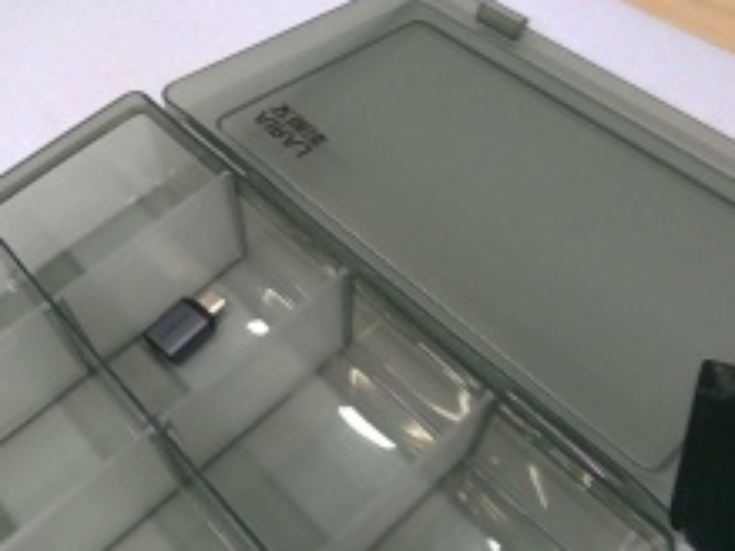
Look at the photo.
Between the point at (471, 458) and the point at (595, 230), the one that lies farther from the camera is the point at (595, 230).
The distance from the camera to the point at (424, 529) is 19.6cm.
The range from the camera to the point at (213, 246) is 22.5cm.
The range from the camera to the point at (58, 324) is 19.1cm.
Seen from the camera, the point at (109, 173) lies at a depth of 23.5cm.
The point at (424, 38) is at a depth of 29.6cm.
